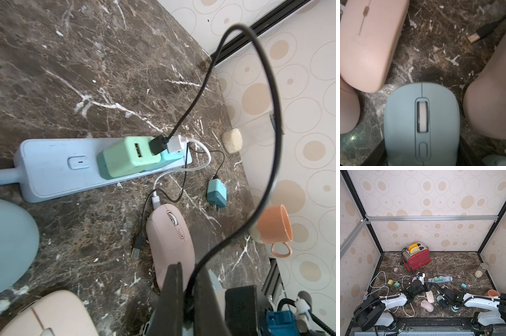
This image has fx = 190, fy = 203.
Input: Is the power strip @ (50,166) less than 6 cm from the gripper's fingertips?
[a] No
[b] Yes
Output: a
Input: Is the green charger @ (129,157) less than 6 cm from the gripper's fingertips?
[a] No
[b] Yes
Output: a
